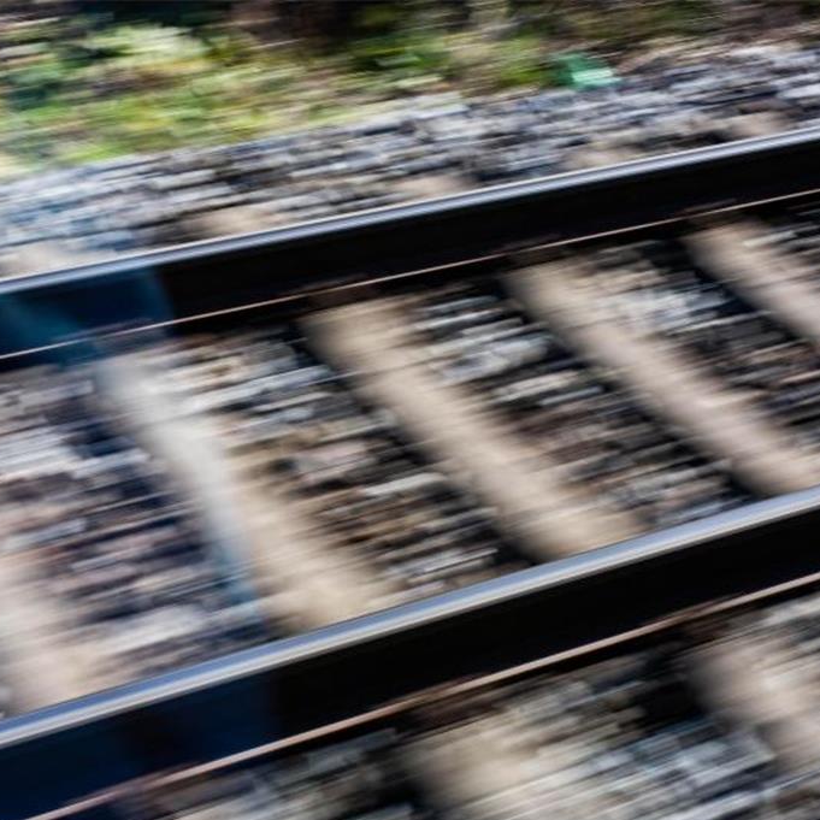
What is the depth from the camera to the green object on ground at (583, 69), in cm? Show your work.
Edge pixels: (558, 73), (615, 70)
Physical span across the line of sight ~ 13.5 cm
Span in the image = sqrt((615 - 558)**2 + (73 - 70)**2) = 57 px
Focal length ~ 1460 px
Depth = focal length * physical span / span in the image = 1460 * 13.5 / 57 = 345.8 cm
